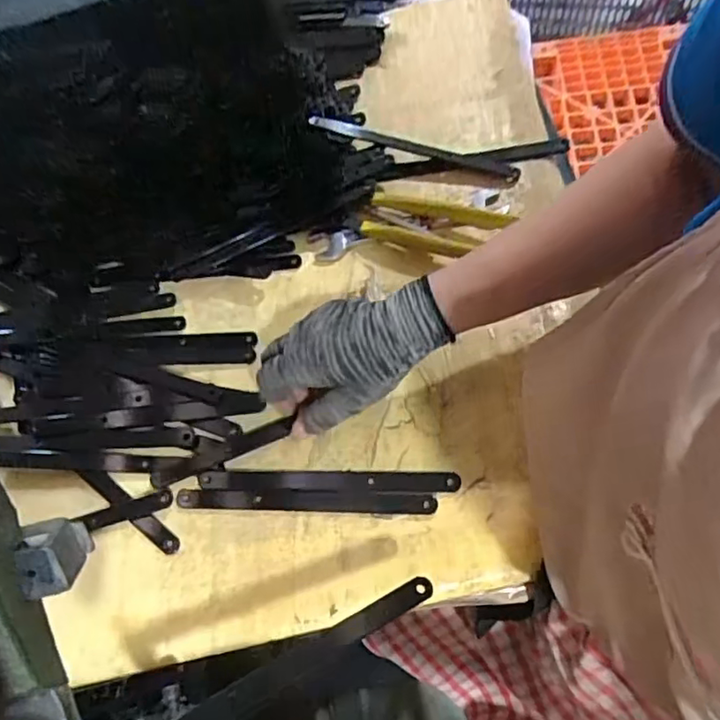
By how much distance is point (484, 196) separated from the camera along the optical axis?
0.599 m

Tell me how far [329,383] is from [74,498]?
23.4cm

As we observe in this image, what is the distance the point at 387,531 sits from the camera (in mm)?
433

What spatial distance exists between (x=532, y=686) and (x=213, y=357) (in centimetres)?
40.2

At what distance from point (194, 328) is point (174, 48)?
11.12 inches

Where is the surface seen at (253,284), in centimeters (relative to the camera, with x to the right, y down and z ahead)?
(-9.9, -6.1, 57.0)

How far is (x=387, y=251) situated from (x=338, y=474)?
0.216 meters

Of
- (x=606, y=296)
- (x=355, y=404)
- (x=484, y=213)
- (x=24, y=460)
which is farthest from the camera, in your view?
(x=484, y=213)

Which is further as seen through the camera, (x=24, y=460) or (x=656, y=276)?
(x=24, y=460)

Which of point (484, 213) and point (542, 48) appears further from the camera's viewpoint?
point (542, 48)

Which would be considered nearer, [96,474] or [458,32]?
[96,474]

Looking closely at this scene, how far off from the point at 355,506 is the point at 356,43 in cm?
50.0

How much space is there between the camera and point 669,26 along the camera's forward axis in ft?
5.993

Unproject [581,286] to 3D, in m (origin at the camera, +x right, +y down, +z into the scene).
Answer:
(0.152, -0.044, 0.443)

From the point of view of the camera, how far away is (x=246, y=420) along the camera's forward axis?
494mm

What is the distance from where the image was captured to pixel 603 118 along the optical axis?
67.64 inches

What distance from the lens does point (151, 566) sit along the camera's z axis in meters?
0.435

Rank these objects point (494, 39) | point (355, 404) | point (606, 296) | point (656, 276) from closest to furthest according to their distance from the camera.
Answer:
point (656, 276)
point (606, 296)
point (355, 404)
point (494, 39)

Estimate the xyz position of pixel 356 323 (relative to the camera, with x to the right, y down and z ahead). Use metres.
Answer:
(-0.004, -0.020, 0.441)

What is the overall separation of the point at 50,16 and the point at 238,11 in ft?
0.639

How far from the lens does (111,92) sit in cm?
64.1

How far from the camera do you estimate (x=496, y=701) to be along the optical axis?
1.832 feet

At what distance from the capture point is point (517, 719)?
528 mm
